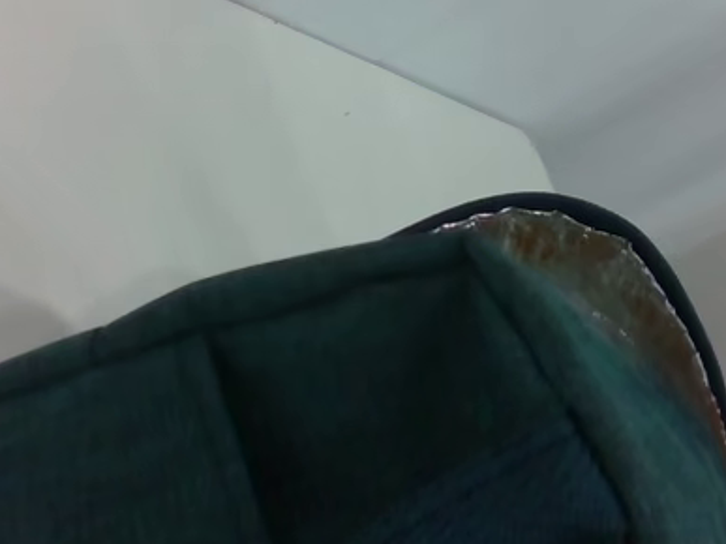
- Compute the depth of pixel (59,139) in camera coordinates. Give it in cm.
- 41.4 cm.
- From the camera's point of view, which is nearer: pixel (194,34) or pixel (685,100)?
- Pixel (194,34).
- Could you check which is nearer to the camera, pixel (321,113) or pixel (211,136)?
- Pixel (211,136).
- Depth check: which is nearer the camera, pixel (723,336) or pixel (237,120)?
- Pixel (237,120).
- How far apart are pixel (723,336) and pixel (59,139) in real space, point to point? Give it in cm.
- 139.7 cm.
